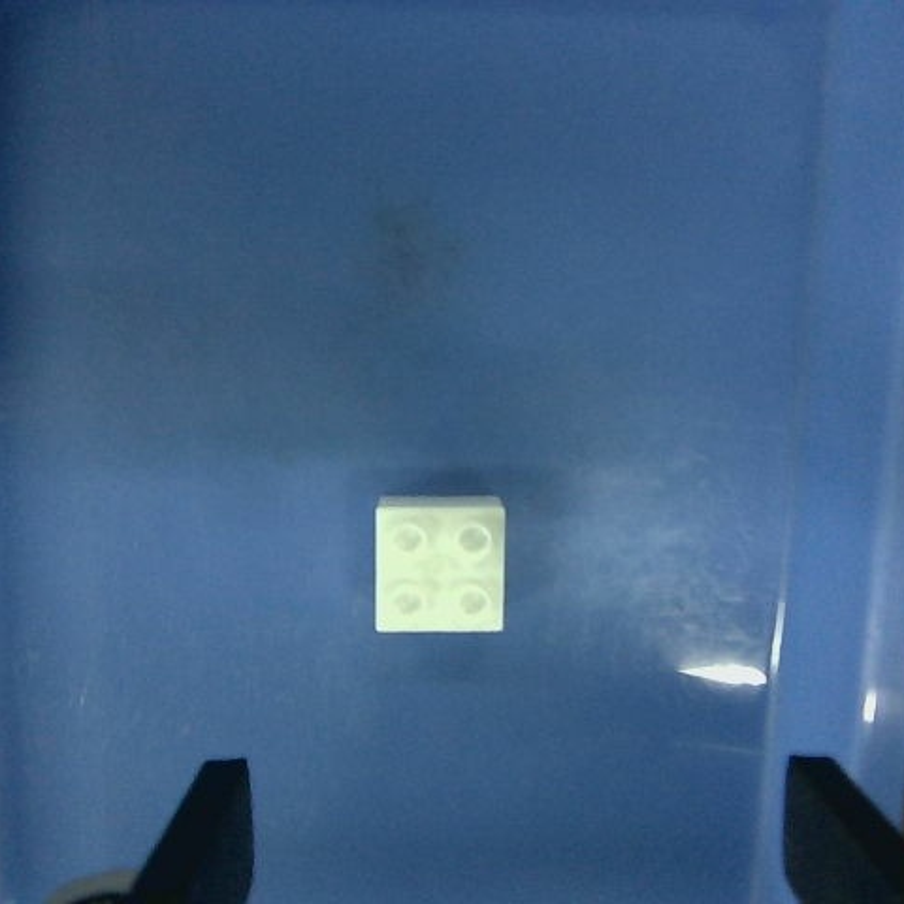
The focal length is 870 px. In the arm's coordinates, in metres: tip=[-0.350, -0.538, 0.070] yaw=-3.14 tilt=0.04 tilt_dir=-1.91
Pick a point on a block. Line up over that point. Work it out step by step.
Block: at (441, 545)
Where the gripper would land: (493, 627)
Offset right in the image ≈ -0.014 m
Offset up in the image ≈ 0.029 m
Image right, in the arm's axes = (cos(yaw), sin(yaw)) = (cos(-3.14), sin(-3.14)) = (-1.000, -0.002)
Image up, in the arm's axes = (-sin(yaw), cos(yaw)) = (0.002, -1.000)
Move = offset right × image right + offset up × image up = -0.014 × (-1.000, -0.002) + 0.029 × (0.002, -1.000) = (0.014, -0.029) m
Goal = tip + move = (-0.350, -0.538) + (0.014, -0.029) = (-0.336, -0.567) m
Distance to move = √(0.014² + (-0.029)²) = 0.032 m
Lined up to begin with (within 0.02 m)? 0.032 ≥ 0.02, so no
